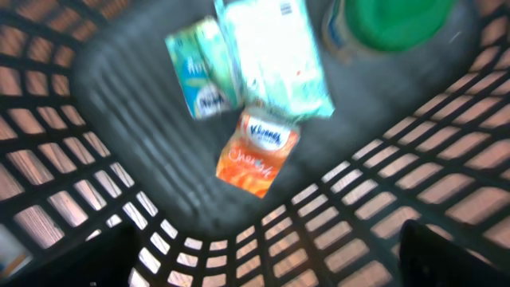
If the pale green packet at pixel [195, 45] were picked up and set down at the green lid, it would have traveled across the image to the right.
Relative to the pale green packet at pixel [195, 45], the basket at pixel [422, 171] is, in the camera's directions, 0.168 m right, 0.104 m down and 0.042 m back.
The vertical direction in the picture that takes the basket at pixel [422, 171] to the green lid is up.
